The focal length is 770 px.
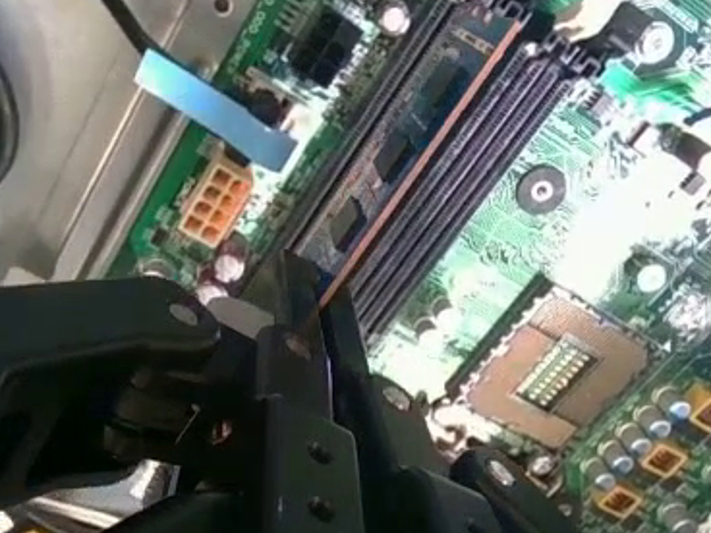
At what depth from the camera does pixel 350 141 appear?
175mm

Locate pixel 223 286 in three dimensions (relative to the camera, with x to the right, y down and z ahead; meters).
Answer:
(-0.031, 0.005, 0.179)

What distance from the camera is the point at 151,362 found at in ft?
0.325

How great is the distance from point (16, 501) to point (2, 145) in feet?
0.375

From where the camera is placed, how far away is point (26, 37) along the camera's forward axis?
173 mm

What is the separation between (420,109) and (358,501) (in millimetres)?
108

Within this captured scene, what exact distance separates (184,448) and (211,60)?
0.337ft

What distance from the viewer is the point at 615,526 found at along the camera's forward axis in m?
0.244

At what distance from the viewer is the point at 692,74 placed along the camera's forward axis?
18.5cm

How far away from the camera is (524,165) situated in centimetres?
18.9

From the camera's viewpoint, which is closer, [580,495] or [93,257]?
[93,257]

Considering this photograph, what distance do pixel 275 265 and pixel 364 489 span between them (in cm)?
6.1

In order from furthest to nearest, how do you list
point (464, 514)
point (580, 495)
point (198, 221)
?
point (580, 495) → point (198, 221) → point (464, 514)

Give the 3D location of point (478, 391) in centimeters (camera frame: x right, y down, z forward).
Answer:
(3.3, 3.5, 21.4)

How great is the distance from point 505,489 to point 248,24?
0.111 metres

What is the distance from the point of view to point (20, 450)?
0.088 m

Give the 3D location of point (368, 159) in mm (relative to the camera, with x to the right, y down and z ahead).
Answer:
(2, -24, 177)

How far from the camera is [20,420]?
8.5cm

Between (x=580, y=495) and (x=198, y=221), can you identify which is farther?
(x=580, y=495)

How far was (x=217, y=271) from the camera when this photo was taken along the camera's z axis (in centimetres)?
17.7

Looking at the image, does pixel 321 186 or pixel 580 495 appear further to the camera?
pixel 580 495

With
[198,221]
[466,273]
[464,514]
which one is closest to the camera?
[464,514]

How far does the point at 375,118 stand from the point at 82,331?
0.099 metres
